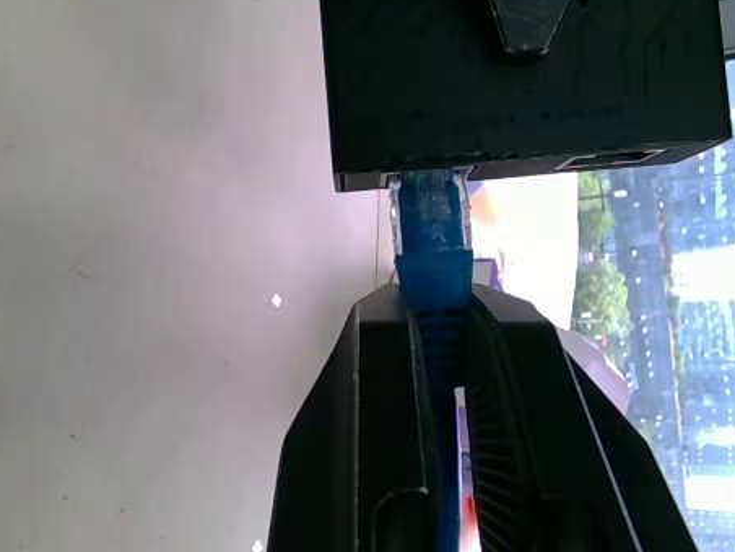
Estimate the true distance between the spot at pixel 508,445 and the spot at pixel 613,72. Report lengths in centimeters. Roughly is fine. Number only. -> 5
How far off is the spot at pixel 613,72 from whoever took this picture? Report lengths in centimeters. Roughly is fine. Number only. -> 8
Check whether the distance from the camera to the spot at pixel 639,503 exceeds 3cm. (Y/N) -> Y
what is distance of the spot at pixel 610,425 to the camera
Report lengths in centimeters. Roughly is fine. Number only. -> 7
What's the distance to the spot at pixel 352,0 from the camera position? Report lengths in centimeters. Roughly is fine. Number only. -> 8
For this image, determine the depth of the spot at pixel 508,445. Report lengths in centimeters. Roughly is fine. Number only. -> 7
